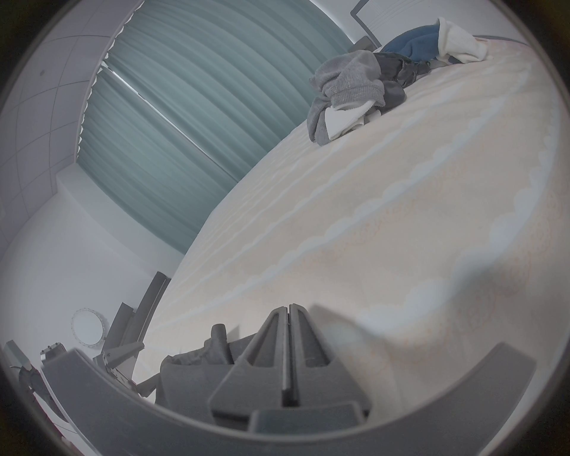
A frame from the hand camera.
* **the point at x=390, y=139 or the point at x=186, y=347 farther away:** the point at x=186, y=347
* **distance camera to the point at x=179, y=107:** 40.2 inches
* **lens-to-point at x=383, y=108 distance:** 7.1 inches
* **depth of the point at x=298, y=253:** 5.6 inches
* **the point at x=366, y=104 depth from viewpoint:** 6.8 inches
